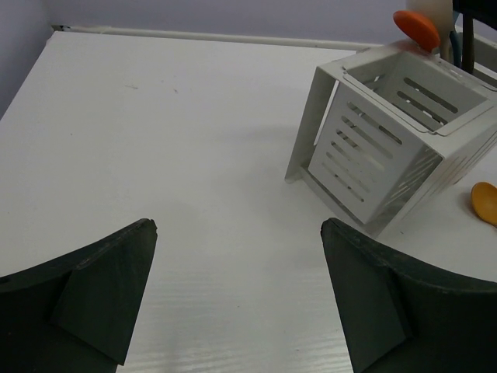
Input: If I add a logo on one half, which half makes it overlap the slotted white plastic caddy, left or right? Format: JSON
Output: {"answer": "right"}
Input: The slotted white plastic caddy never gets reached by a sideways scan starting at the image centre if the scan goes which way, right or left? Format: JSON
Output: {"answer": "left"}
